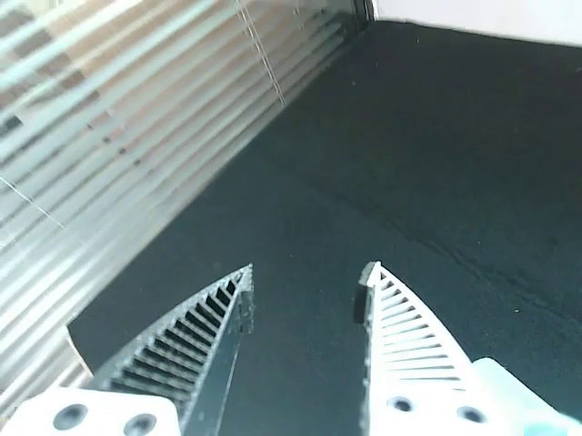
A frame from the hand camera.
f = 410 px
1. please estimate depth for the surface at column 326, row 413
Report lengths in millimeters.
322 mm.
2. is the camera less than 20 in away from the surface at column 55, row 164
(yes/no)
Yes.
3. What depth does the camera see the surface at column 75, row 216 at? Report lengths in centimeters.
47.0 cm.
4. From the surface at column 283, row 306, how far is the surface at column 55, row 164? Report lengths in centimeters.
28.1 cm.
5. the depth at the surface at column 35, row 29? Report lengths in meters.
0.369 m.
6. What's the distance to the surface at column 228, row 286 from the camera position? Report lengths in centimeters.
13.3 cm.
